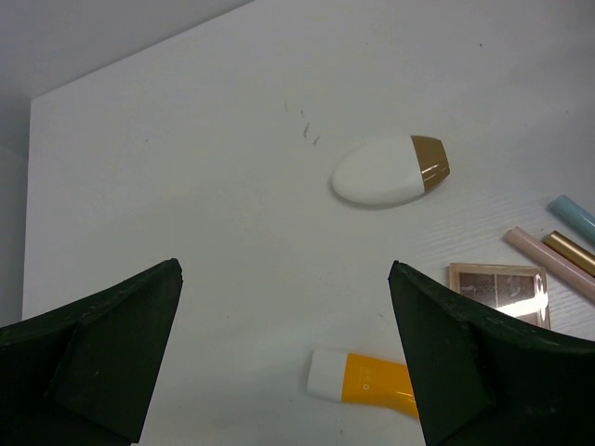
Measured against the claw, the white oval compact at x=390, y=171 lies right.
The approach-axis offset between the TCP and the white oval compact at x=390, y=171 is 6.0 inches.
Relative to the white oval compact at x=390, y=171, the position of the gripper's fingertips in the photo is lower.
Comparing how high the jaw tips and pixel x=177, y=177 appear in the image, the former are lower.
